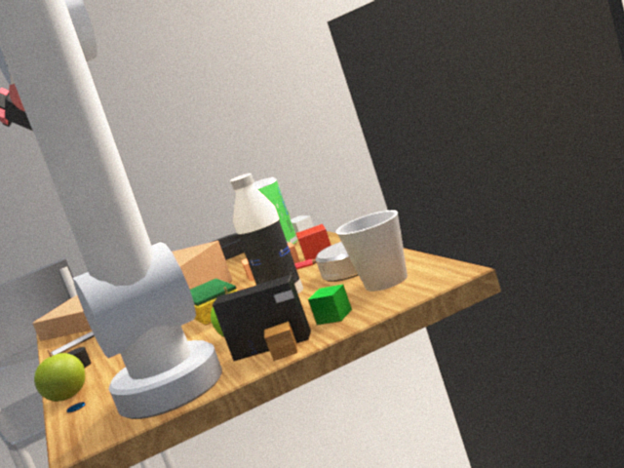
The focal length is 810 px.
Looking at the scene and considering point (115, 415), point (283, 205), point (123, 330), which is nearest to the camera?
point (123, 330)

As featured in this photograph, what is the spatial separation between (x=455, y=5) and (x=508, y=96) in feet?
0.543

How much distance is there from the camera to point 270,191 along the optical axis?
4.507ft

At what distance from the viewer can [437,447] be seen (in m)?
2.454

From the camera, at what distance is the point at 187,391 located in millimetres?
834

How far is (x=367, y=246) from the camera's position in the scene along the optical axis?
97.2cm

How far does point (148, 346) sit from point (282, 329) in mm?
144

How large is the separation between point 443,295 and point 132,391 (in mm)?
355

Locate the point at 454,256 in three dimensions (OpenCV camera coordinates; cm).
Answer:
(27.6, 4.4, 156.1)

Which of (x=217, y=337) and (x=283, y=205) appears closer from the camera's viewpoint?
(x=217, y=337)

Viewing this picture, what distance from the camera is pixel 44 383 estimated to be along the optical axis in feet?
3.162

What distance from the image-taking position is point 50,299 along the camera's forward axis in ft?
9.104

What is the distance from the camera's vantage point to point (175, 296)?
0.839 meters

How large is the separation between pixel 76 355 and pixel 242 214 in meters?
0.296

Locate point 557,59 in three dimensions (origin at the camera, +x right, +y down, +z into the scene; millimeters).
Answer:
(323, -230, 1063)

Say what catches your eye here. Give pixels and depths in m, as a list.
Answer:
- block (330, 304): 0.928 m
- cube (281, 341): 0.873 m
- cup (375, 250): 0.973 m

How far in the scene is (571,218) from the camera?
1167 mm

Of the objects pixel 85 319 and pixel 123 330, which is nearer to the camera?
pixel 123 330
